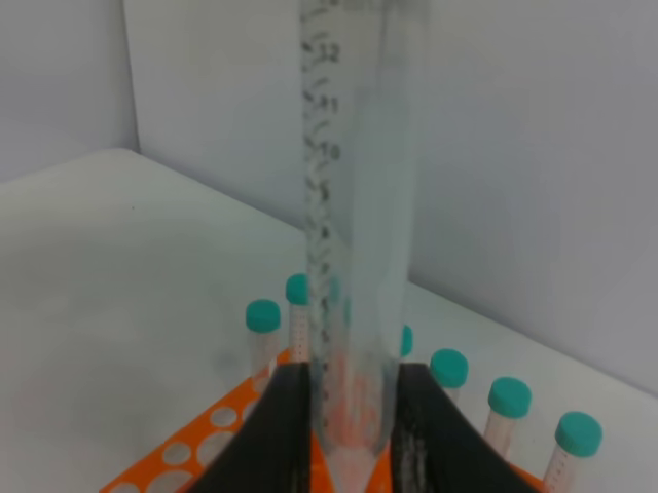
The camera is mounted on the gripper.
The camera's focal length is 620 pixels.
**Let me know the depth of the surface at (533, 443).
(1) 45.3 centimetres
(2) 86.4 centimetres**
1

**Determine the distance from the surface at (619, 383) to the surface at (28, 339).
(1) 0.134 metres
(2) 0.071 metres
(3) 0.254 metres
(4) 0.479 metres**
4

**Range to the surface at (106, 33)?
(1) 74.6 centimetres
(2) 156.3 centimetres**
1

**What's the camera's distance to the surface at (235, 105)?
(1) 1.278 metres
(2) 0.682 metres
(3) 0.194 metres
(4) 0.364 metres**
2

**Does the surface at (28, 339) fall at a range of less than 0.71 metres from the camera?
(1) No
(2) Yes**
2

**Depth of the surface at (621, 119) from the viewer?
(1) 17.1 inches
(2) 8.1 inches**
1

